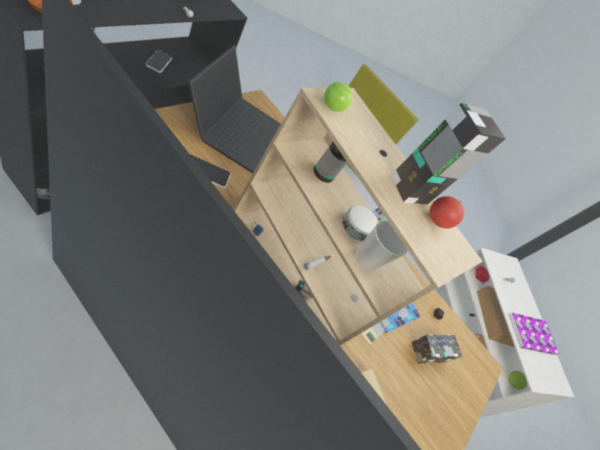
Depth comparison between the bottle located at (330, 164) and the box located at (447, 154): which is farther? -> bottle
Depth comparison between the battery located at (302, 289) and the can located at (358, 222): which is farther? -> battery
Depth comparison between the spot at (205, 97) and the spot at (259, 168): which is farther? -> spot at (205, 97)
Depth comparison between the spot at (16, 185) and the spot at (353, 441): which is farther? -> spot at (16, 185)
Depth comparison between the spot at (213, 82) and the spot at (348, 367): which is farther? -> spot at (213, 82)
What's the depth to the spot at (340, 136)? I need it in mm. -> 806
